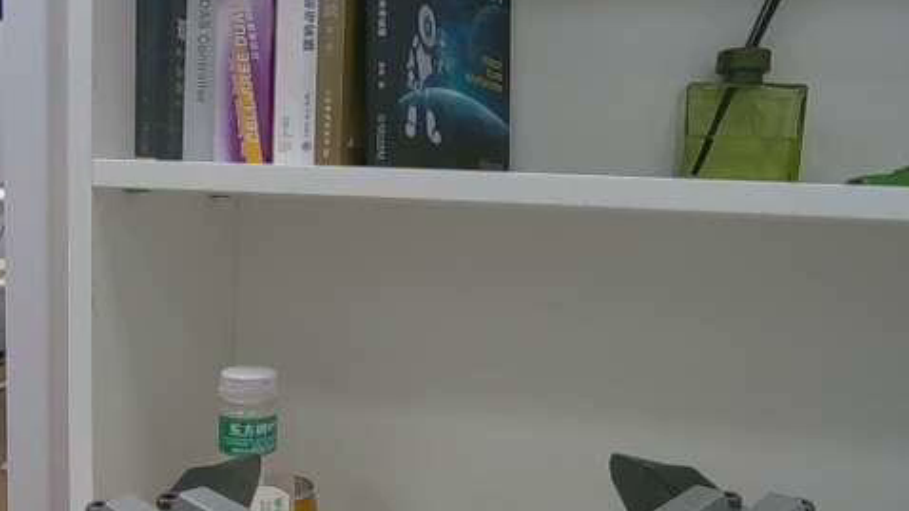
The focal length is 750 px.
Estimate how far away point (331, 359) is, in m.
0.718
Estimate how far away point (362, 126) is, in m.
0.516
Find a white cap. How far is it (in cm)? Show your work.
Location: (240, 382)
Opposite edges: (219, 385), (276, 385)
Span in the image = 276 - 219 = 57 px
Physical span ~ 3.9 cm
Depth = focal length * physical span / span in the image = 750 * 3.9 / 57 = 51.3 cm
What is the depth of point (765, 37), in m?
0.618
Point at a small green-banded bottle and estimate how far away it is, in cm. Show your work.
Location: (757, 139)
Opposite edges: (687, 108), (803, 120)
Span in the image = sqrt((803 - 687)**2 + (120 - 108)**2) = 117 px
Physical span ~ 8.7 cm
Depth = focal length * physical span / span in the image = 750 * 8.7 / 117 = 55.8 cm
